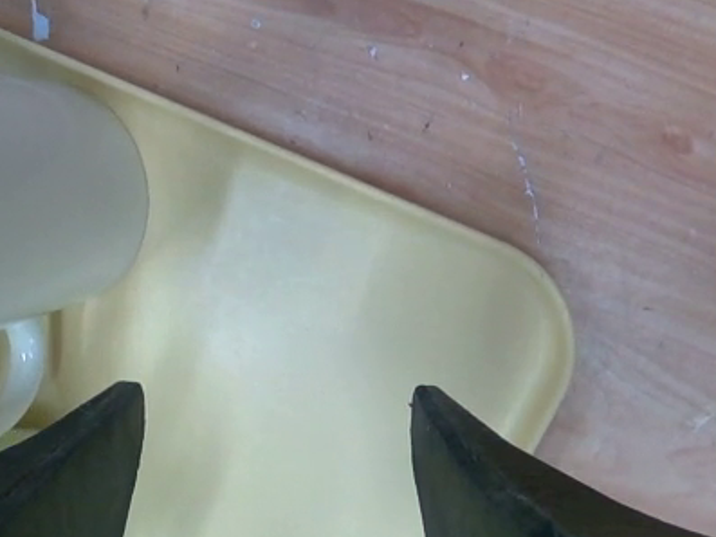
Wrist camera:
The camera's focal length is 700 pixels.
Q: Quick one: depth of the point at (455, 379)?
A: 22.8 centimeters.
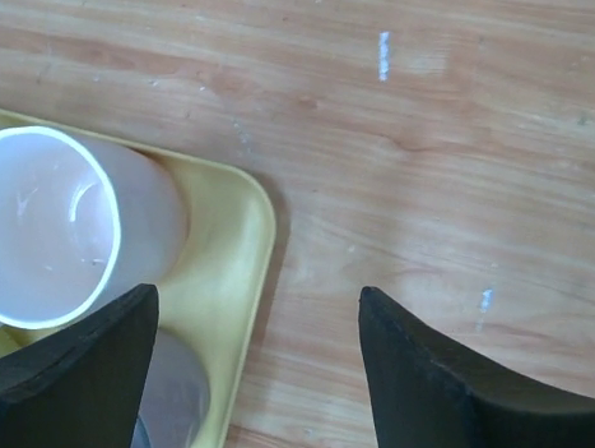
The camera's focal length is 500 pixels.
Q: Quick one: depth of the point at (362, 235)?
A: 27.7 centimeters.
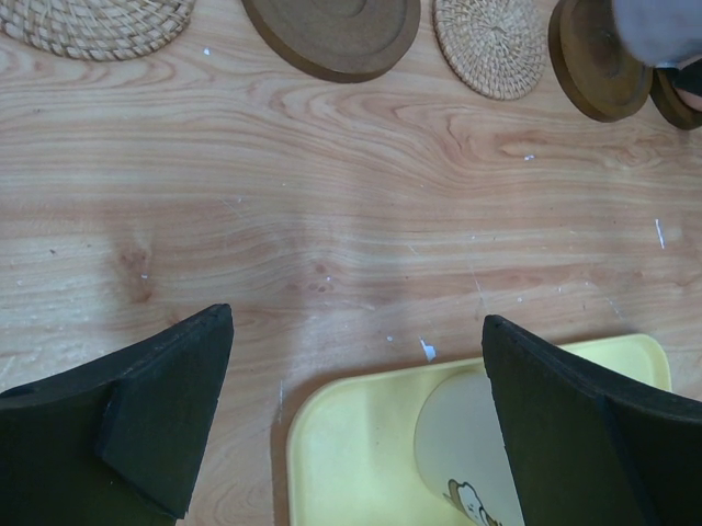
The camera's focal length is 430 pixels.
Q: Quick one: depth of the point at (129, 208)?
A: 20.0 centimeters.
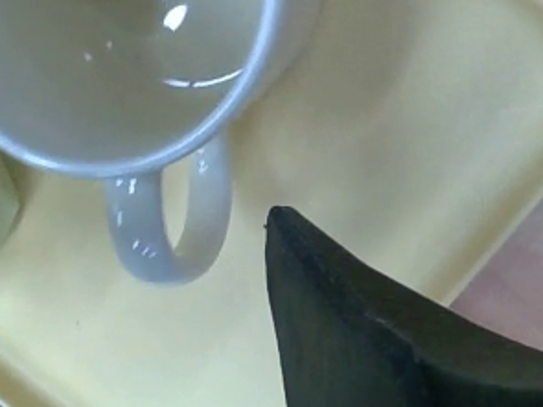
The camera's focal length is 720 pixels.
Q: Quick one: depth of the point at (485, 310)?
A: 24.3 centimeters.
